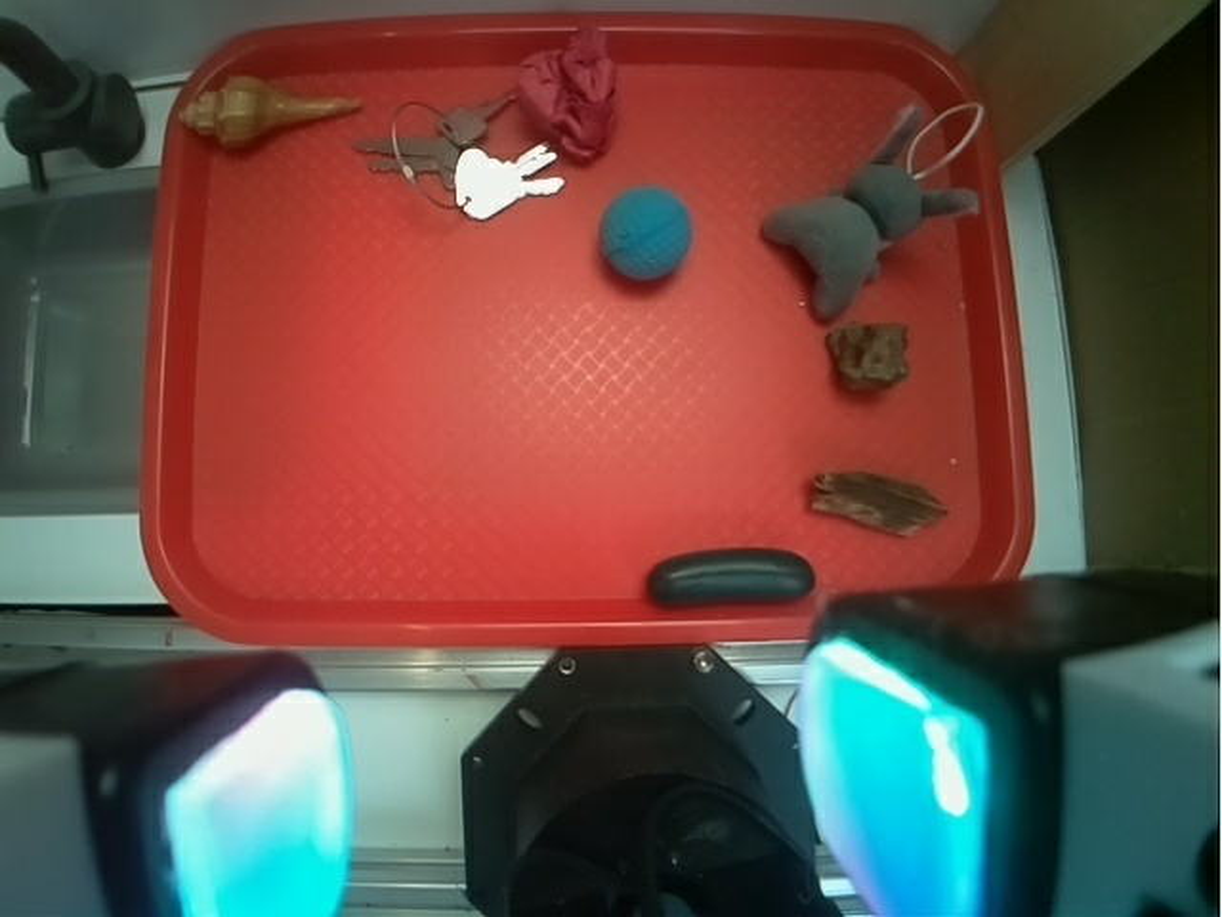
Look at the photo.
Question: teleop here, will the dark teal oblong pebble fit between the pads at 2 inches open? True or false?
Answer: true

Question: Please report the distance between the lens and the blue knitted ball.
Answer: 10.3 inches

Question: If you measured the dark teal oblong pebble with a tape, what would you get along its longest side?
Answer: 2.8 inches

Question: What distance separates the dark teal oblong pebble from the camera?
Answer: 10.6 inches

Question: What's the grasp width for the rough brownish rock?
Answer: 1.3 inches

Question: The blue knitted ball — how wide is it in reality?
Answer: 1.5 inches

